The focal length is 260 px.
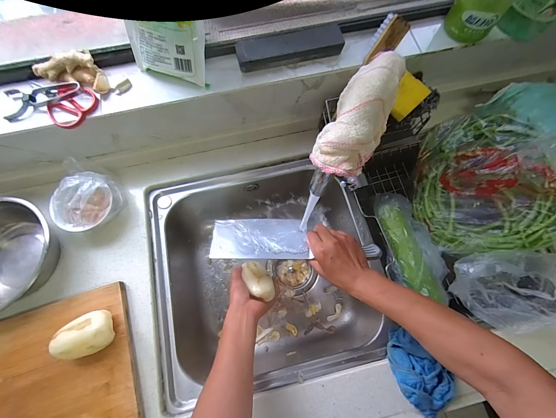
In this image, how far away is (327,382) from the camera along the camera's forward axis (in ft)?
1.490

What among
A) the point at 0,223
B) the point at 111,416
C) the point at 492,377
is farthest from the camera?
the point at 0,223

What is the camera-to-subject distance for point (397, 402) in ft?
1.465

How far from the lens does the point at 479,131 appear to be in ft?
1.803

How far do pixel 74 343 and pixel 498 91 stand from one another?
92.0 cm

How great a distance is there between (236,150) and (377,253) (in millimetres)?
379

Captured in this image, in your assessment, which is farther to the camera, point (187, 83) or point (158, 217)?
point (158, 217)

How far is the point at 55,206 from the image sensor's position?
1.624 ft

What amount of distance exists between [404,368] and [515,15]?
0.678 metres

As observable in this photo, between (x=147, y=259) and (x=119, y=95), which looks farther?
(x=147, y=259)

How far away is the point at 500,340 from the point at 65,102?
2.465ft

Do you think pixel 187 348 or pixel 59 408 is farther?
pixel 187 348

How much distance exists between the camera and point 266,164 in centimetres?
59.9

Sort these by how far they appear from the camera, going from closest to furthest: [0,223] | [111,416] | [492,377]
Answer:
[492,377] < [111,416] < [0,223]

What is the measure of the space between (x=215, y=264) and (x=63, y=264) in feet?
1.065

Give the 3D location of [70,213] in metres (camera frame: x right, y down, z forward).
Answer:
(-0.391, 0.008, 0.492)

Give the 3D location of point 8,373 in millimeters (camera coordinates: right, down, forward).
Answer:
(-468, 286, 452)

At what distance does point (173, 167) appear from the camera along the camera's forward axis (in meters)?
0.604

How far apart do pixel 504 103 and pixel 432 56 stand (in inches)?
13.47

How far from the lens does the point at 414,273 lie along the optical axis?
516mm

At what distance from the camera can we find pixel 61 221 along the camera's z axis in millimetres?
497

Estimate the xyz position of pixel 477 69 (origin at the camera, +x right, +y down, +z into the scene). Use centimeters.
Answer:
(53.7, -37.3, 70.0)

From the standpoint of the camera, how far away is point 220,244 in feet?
1.552
